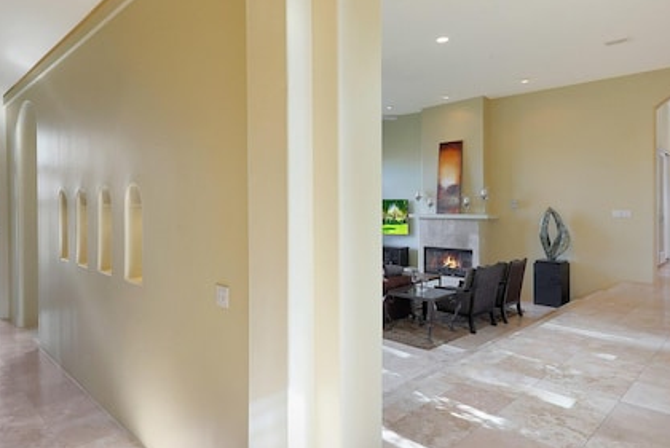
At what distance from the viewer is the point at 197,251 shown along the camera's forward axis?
2813 mm

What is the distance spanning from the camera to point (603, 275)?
7.70 m

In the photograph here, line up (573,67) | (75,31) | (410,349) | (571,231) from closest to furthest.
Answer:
(75,31) < (410,349) < (573,67) < (571,231)

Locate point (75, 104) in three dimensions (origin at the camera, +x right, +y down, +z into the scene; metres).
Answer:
(-2.72, -1.25, 4.43)

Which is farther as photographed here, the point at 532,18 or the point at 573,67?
the point at 573,67

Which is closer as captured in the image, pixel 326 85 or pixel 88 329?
pixel 326 85

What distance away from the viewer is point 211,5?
103 inches

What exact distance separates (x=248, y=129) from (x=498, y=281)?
5.61 meters

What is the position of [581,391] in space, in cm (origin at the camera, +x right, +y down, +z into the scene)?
(163, 112, 323)

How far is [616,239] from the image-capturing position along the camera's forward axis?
24.7 ft

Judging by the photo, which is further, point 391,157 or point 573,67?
point 391,157

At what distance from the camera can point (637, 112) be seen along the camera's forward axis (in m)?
7.17

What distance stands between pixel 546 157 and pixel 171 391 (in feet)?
23.9

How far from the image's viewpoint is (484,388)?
3.24 m

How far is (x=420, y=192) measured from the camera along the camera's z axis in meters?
9.76

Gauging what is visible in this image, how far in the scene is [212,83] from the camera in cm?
261

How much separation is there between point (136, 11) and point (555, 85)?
22.5ft

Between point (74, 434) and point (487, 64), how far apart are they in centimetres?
651

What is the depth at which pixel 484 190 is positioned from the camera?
335 inches

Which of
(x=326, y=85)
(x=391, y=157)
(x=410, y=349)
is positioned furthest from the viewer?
(x=391, y=157)

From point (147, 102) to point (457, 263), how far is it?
710 centimetres

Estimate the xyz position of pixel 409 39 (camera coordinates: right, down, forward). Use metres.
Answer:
(0.84, -2.16, 5.26)

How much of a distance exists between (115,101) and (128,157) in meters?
0.58
